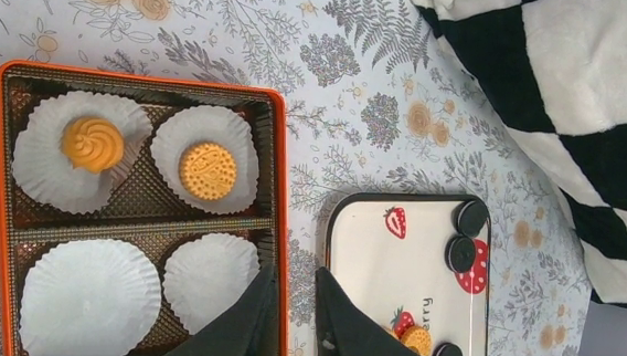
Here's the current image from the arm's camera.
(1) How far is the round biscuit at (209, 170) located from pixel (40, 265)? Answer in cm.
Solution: about 14.2 centimeters
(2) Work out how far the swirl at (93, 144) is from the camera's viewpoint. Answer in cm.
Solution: about 33.2 centimeters
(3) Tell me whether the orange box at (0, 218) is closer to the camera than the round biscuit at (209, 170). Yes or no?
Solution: yes
